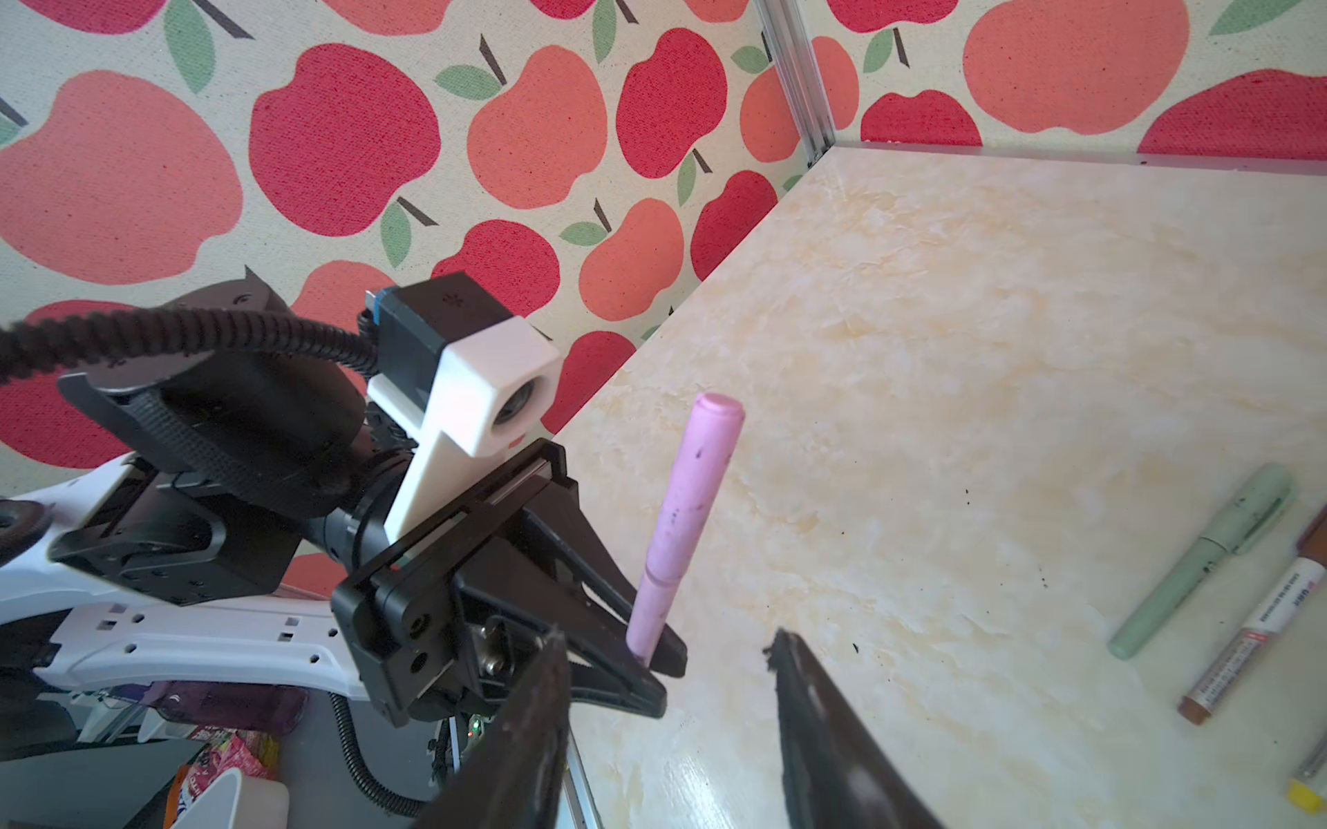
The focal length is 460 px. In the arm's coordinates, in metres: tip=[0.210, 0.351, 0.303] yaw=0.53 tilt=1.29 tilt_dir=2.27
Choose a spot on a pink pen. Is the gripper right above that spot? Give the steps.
Pink pen: at (716, 421)
Spot straight below the gripper: (915, 797)
Offset right in the image: about 0.021 m (measured in the arm's xy plane; from this camera angle, the point appears left of the landing spot)
Offset up in the image: about 0.042 m
Image right, in the arm's axes = (cos(yaw), sin(yaw)) = (cos(0.53), sin(0.53)) = (0.863, 0.506)
Image up, in the arm's axes = (-sin(yaw), cos(yaw)) = (-0.506, 0.863)
Move = offset right * image right + offset up * image up = 0.021 * (0.863, 0.506) + 0.042 * (-0.506, 0.863) = (-0.003, 0.047) m
Target = tip + move = (0.210, 0.351) + (-0.003, 0.047) = (0.207, 0.398) m
Length of the move = sqrt((-0.003)^2 + 0.047^2) = 0.047 m
Lined up (within 0.02 m)? 0.047 >= 0.02, so no
